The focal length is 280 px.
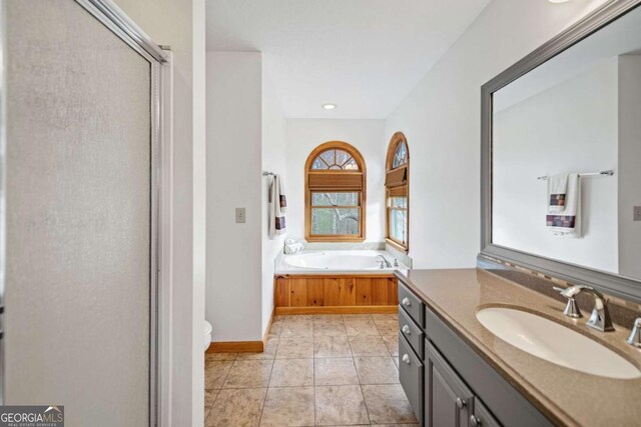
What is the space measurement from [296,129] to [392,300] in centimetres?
274

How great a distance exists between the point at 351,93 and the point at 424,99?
2.79ft

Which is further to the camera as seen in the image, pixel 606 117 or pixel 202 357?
pixel 202 357

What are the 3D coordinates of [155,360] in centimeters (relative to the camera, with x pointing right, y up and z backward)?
(-66, -59, -113)

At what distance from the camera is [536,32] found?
52.9 inches

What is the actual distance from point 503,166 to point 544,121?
314 mm

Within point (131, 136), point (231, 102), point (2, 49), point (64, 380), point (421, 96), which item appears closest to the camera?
point (2, 49)

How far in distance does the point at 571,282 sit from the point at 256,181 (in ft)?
6.78

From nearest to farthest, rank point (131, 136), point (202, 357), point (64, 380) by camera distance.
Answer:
point (64, 380)
point (131, 136)
point (202, 357)

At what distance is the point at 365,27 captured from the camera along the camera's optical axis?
1.97 meters

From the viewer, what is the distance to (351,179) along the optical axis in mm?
4297

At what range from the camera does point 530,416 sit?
68cm

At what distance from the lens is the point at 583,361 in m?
0.92

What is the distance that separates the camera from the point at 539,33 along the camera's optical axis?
1.33 meters

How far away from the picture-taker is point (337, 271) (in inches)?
127

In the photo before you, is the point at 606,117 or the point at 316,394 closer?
the point at 606,117

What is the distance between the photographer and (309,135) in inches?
167

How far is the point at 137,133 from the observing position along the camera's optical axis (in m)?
1.03

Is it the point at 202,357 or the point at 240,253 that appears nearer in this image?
the point at 202,357

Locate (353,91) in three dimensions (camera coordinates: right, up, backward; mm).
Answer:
(365, 1371, -3152)

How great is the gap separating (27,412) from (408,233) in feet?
10.2

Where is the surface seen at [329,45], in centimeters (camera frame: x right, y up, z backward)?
(7, 132, -220)

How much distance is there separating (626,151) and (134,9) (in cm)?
195
